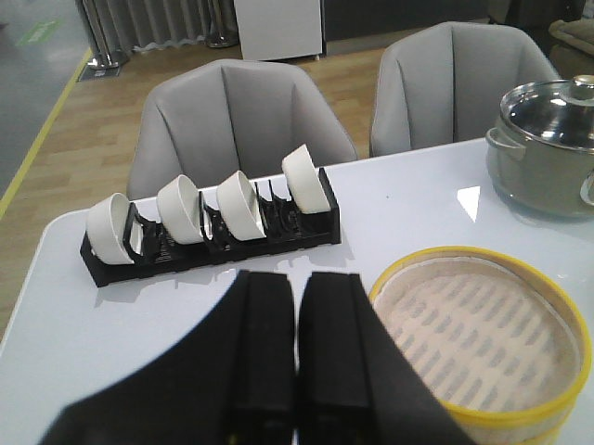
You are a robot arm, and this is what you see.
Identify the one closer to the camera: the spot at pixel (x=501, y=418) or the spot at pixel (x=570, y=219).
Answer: Closer: the spot at pixel (x=501, y=418)
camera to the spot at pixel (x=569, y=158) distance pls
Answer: 67.7 cm.
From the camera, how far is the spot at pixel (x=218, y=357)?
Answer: Depth: 7.6 cm.
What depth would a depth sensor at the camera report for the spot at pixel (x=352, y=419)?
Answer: Maybe 7.1 cm.
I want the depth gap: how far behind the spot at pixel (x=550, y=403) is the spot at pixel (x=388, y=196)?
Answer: Approximately 45.6 cm.
